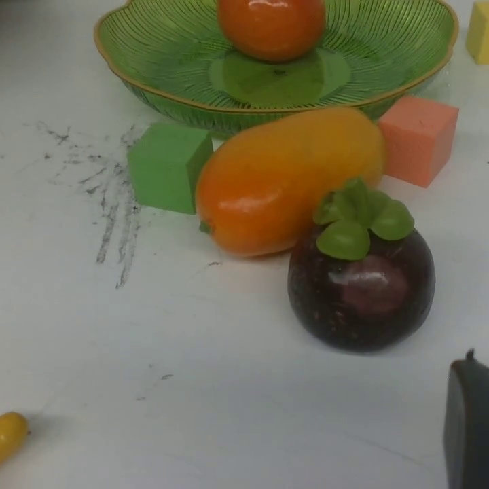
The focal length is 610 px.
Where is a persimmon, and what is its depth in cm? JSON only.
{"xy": [272, 28], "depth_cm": 44.2}
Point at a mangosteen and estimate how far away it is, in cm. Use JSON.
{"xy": [362, 279], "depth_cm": 23.8}
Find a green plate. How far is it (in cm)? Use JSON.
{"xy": [223, 92], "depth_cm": 44.0}
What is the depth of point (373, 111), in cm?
35.6
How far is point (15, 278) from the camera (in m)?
0.311
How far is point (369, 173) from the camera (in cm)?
31.1
